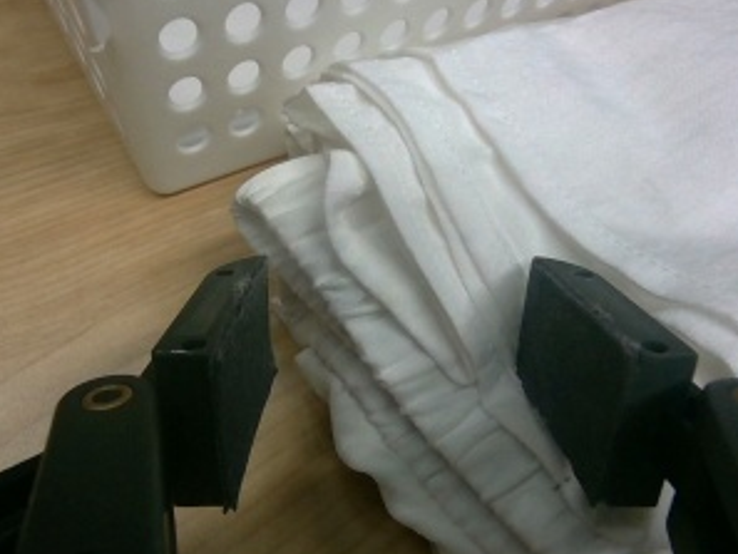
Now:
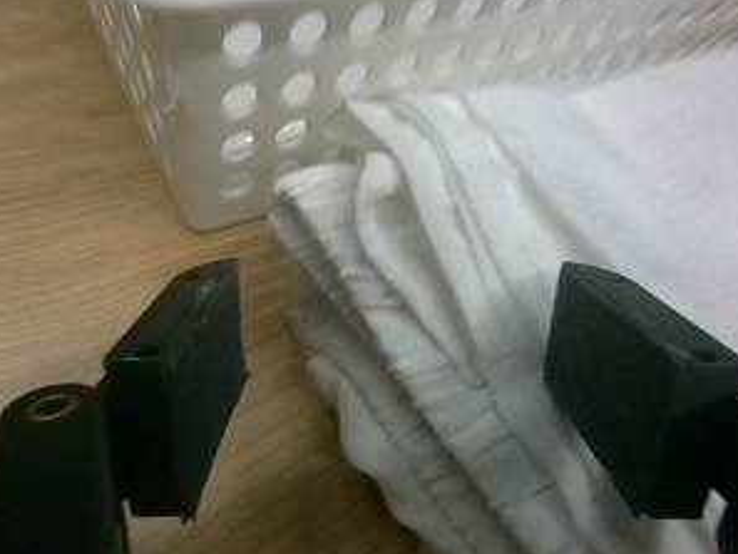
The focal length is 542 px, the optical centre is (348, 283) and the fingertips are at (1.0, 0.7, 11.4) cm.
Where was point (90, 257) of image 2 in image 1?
[48, 228]
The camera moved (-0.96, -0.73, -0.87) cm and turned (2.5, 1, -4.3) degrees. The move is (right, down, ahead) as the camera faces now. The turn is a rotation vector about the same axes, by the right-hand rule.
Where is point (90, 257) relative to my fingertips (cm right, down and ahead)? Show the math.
Match in image 1: (48, 228)
Lens distortion: small
Without the rotation = (48, 228) rotated by (-2.5, -1, 4.3) degrees = (41, 229)
Parallax in x = 41 - 90 = -49 px
Pixels from centre = 41 - 348 = -307 px
Depth = (focal length * move right - pixels from centre * move ahead) / parallax = (542 * (-0.96) - (-307) * (-0.87)) / (-49) = (-520.32 - 267.09) / (-49) = -787.41 / (-49) = 16.1 cm
Right of the camera = (x - centre x) * depth / focal length = (90 - 348) * 16.1 / 542 = -7.7 cm
Down from the camera = (y - centre y) * depth / focal length = (257 - 283) * 16.1 / 542 = -0.8 cm
Offset = (right, down, depth) - fingertips = (-7.7, -0.8, 16.1) - (1.0, 0.7, 11.4) = (-8.7, -1.5, 4.7) cm
Between the fingers? no
